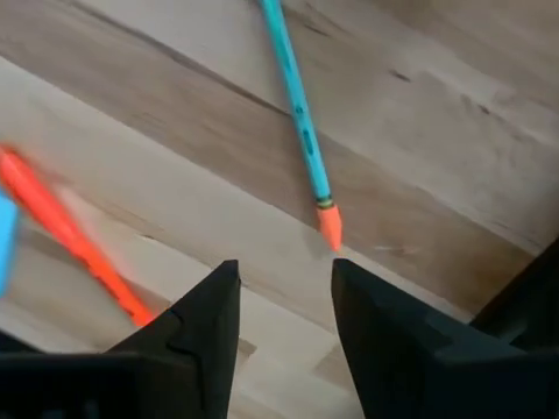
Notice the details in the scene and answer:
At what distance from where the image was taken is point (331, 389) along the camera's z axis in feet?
0.820

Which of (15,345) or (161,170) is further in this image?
(15,345)

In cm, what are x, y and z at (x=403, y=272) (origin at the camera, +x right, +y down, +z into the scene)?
(6.7, 3.5, 21.1)

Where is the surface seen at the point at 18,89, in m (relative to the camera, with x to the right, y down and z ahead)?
(-0.136, -0.062, 0.185)

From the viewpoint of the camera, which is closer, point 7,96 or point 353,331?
point 353,331

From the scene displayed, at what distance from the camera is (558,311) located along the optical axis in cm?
19.9

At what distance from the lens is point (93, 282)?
0.754 feet

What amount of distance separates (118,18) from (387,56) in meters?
0.123

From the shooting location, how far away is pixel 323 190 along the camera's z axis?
0.188m

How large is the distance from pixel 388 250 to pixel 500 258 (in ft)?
0.185

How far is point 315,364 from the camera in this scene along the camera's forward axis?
244mm

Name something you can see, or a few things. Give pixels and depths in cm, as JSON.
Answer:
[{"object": "red pen", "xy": [66, 238], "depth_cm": 20.8}]

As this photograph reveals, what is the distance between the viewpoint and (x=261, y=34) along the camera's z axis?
0.168 metres

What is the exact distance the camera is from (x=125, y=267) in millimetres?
225

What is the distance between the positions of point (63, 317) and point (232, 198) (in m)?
0.151

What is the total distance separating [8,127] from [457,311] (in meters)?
0.268

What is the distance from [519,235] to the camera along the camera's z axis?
0.197 m

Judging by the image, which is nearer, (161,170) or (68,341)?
(161,170)
